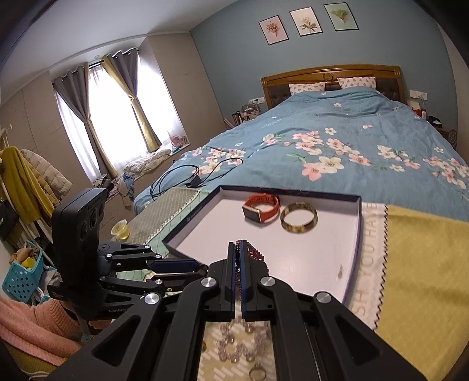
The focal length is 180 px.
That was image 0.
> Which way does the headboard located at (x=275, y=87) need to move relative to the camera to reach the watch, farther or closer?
closer
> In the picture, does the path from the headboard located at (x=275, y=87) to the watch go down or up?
down
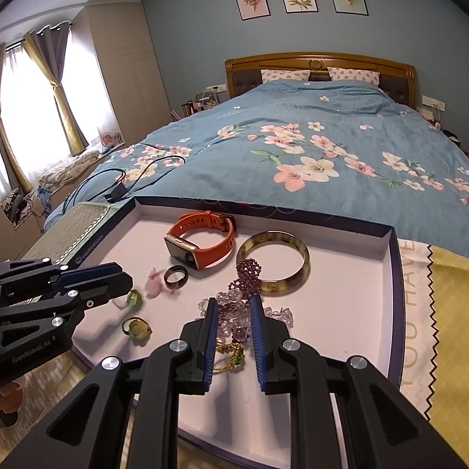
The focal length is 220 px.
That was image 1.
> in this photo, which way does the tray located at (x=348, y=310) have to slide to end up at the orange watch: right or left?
left
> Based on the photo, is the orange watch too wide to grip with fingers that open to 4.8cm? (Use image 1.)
yes
